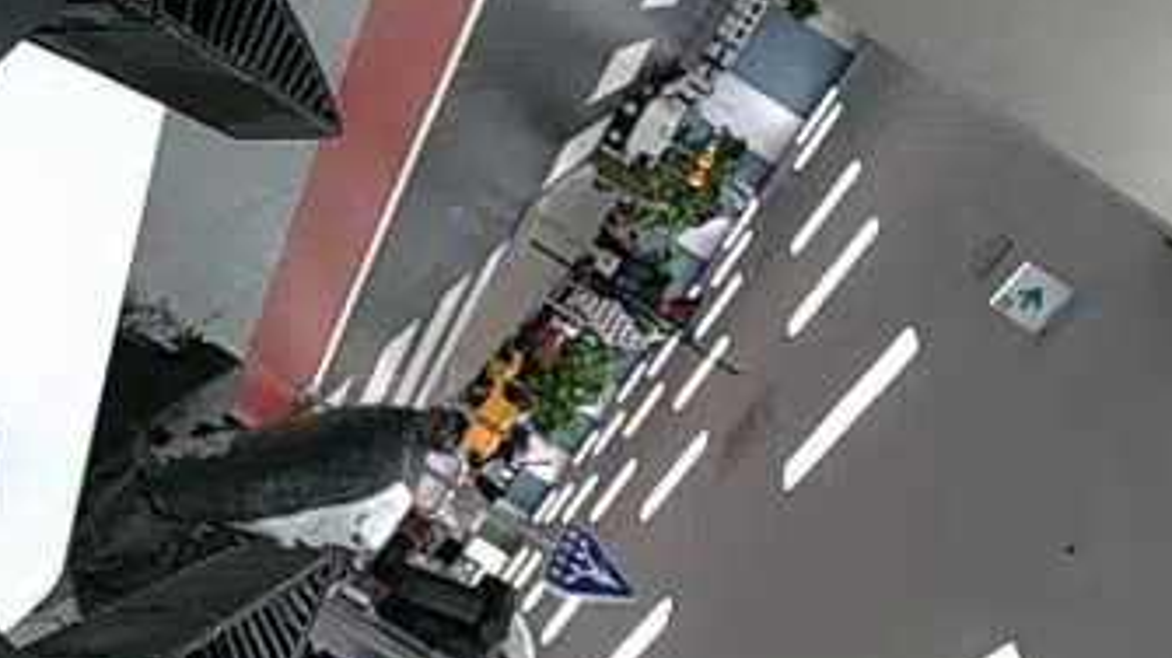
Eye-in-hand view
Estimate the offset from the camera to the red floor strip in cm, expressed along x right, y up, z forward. (-93.8, 80.8, 298.4)
